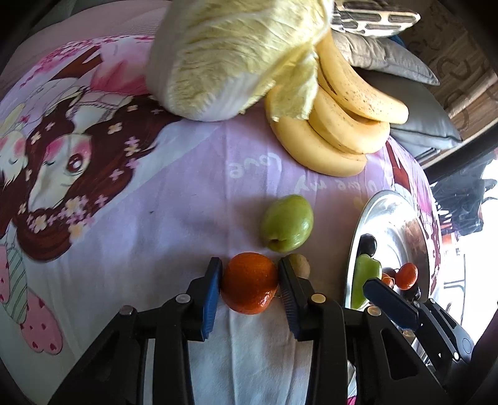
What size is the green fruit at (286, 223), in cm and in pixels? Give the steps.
Real size ≈ 3.6 cm
Opposite edges: (276, 201), (298, 247)
Apparent size = √((298 - 276)² + (247 - 201)²) = 51 px
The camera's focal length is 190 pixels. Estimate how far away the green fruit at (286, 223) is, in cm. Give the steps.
Distance from the camera = focal length × real size / apparent size = 190 × 3.6 / 51 = 13.4 cm
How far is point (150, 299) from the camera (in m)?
0.108
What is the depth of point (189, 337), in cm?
6.5
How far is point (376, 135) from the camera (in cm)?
16.7
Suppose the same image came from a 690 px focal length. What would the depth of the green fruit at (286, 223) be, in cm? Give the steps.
Distance from the camera = focal length × real size / apparent size = 690 × 3.6 / 51 = 48.7 cm
